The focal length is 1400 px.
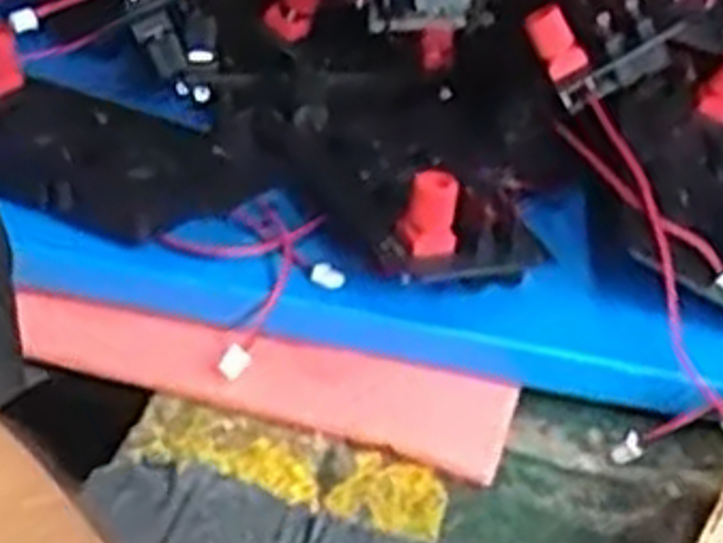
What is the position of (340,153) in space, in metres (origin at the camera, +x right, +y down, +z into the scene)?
(-0.008, -0.042, 0.501)

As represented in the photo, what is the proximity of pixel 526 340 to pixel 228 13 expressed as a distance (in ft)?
0.60

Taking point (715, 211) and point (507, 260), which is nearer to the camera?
point (507, 260)

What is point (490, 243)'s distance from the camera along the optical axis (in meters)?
0.45

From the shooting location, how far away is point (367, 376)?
451 mm

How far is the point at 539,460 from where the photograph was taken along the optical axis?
1.441 ft

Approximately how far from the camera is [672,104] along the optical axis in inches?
21.64

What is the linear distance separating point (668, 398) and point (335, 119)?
0.535 feet

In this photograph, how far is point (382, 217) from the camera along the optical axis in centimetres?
47.5

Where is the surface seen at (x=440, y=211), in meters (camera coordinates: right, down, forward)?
(0.024, -0.019, 0.435)

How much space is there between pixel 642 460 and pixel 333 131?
16.4cm

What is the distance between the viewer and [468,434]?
43.7 centimetres

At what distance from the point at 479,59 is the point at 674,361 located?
7.06 inches

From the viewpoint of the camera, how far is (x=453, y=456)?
430 mm

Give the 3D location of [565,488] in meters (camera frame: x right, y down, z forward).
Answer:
(0.062, 0.066, 0.430)

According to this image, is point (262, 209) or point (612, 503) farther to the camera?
point (262, 209)

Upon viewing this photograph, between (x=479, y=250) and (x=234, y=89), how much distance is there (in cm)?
14.9

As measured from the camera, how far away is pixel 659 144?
513 millimetres

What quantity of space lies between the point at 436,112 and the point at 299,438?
0.19 m

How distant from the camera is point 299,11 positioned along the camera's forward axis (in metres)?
0.54
